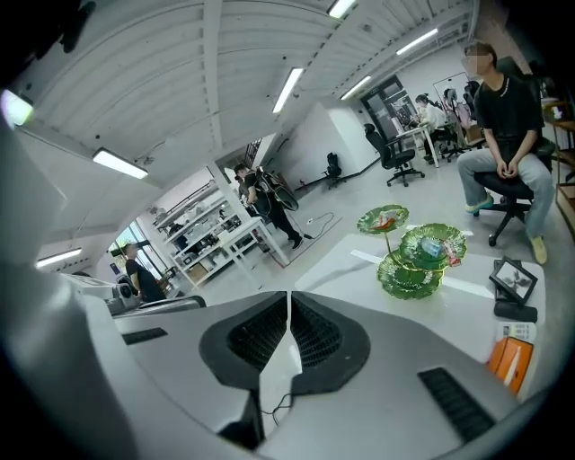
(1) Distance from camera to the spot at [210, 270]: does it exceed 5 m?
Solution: no
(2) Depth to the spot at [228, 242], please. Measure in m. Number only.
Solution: 1.47
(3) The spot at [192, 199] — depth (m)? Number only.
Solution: 2.68
